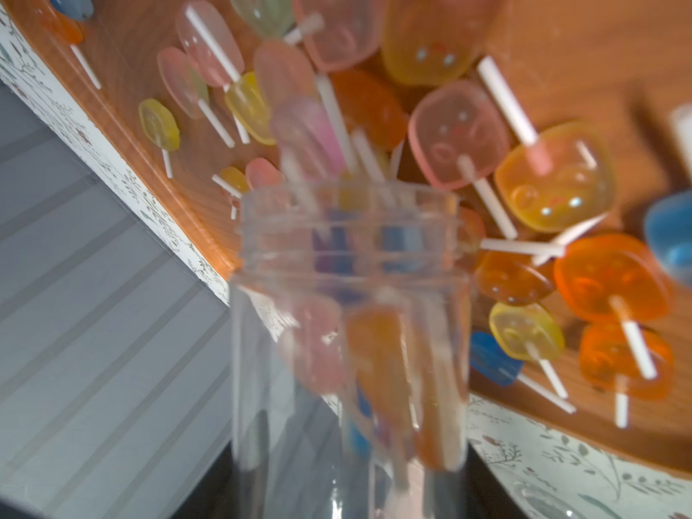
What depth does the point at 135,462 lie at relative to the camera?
0.357m

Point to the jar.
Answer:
(347, 279)

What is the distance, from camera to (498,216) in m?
0.083

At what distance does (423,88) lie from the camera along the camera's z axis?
73 mm

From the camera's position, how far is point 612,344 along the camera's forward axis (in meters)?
0.088

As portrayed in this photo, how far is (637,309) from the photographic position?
0.075m

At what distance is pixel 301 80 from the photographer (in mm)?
86

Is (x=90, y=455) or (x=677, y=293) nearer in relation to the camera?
(x=677, y=293)

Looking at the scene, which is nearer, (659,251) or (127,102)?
(659,251)

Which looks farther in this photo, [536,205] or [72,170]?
[72,170]

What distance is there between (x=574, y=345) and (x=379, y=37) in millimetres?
109

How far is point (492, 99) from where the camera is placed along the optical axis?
66 millimetres

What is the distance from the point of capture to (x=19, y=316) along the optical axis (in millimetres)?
302

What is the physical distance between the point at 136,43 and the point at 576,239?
178mm

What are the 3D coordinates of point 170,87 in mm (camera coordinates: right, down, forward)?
(-77, -70, 126)

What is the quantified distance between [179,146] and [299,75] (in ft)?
0.375

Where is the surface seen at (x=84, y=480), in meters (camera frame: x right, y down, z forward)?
(-0.295, 0.234, 0.327)
